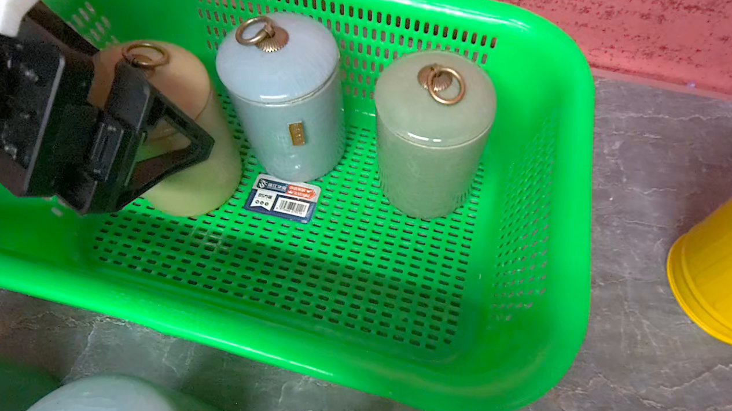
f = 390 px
Judging by the image, how wide do you think the grey-blue tea canister seen at x=278, y=56 is?
1) 3 inches
2) 4 inches
3) 2 inches
-> 1) 3 inches
From where the camera stands, is the grey-blue tea canister seen at x=278, y=56 or the small sticker seen at x=278, y=199 closer?
1) the grey-blue tea canister
2) the small sticker
-> 1) the grey-blue tea canister
For this image, determine the depth of the bright green basket seen at x=436, y=314.
1) 23 inches
2) 11 inches
3) 5 inches
-> 2) 11 inches
